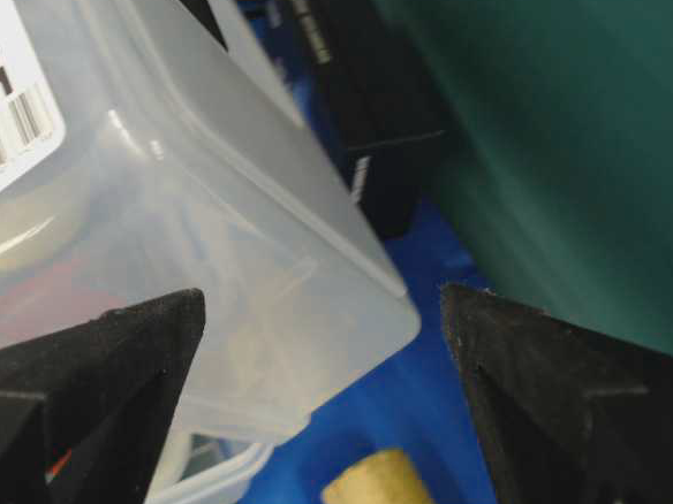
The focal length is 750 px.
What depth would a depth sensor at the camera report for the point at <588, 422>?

86 mm

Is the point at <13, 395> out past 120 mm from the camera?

no

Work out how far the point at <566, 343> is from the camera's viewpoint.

107 mm

